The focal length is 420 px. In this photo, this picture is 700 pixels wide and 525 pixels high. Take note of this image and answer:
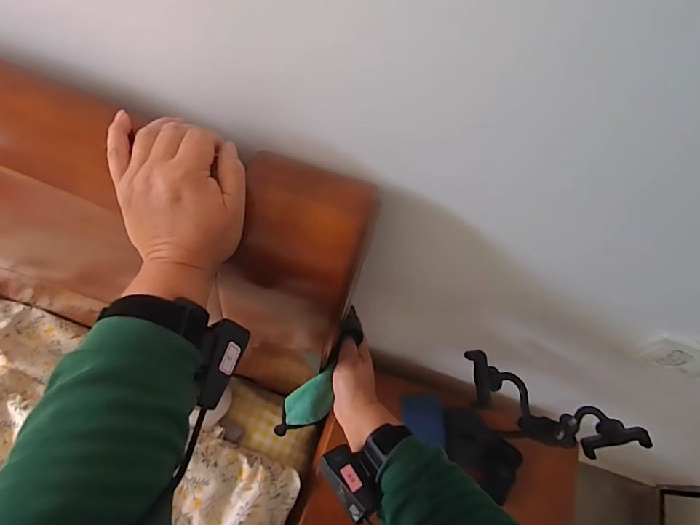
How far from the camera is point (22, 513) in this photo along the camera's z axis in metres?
0.20

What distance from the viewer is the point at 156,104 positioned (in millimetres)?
364

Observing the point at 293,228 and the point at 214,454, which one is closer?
the point at 293,228

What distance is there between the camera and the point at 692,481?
110.2 centimetres

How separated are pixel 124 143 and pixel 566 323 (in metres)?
0.58

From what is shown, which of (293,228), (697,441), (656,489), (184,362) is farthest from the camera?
(656,489)

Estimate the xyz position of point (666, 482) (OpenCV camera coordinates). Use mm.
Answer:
(870, 604, 1166)

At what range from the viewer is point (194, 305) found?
30.3cm

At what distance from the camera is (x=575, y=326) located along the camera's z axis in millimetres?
587

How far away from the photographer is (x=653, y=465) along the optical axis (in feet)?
3.82

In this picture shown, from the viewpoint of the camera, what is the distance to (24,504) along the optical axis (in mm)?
200

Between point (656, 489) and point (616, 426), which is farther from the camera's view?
point (656, 489)

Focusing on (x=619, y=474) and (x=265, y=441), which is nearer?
(x=265, y=441)

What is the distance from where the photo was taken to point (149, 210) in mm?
312

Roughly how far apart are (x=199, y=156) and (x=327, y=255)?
0.12 metres

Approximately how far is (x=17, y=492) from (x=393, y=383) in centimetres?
66.5

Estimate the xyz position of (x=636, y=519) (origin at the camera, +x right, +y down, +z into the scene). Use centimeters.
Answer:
(82.9, 74.5, 123.0)

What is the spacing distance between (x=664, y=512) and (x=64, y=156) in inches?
62.61

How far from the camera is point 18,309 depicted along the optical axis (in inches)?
28.45

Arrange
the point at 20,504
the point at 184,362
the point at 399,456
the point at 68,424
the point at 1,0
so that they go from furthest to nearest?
the point at 1,0
the point at 399,456
the point at 184,362
the point at 68,424
the point at 20,504

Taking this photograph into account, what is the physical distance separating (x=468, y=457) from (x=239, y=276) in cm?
67.3

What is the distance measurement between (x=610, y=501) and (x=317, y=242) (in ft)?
4.67

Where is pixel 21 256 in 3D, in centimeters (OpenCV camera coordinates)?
(-64.4, -1.2, 83.2)
